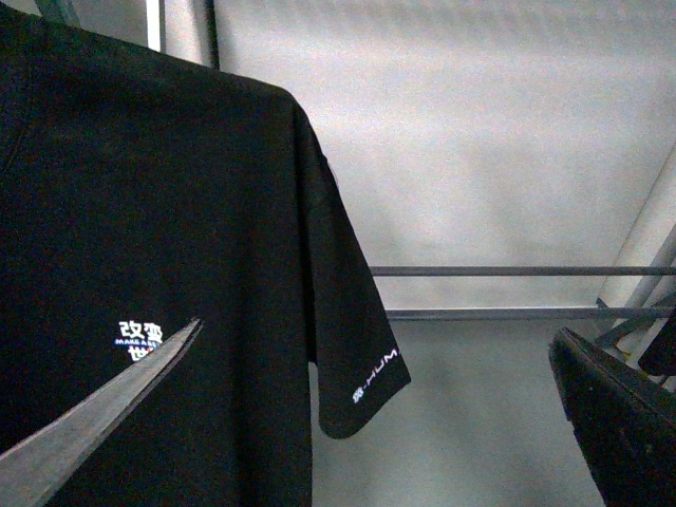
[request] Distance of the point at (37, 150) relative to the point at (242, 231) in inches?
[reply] The distance of the point at (242, 231) from the point at (37, 150) is about 5.4 inches.
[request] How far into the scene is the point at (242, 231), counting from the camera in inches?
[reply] In this image, the depth of the point at (242, 231) is roughly 12.4 inches.
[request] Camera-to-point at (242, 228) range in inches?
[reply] In camera coordinates, the point at (242, 228) has a depth of 12.4 inches.
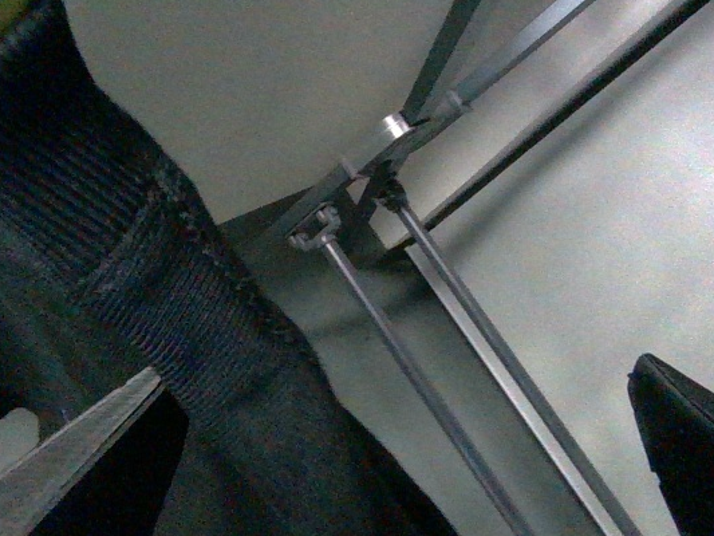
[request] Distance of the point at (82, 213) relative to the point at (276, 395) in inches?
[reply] The distance of the point at (276, 395) from the point at (82, 213) is about 1.5 inches.
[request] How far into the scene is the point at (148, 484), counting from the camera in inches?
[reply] In this image, the depth of the point at (148, 484) is roughly 3.1 inches.
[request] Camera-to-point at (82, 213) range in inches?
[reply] In camera coordinates, the point at (82, 213) has a depth of 2.7 inches.
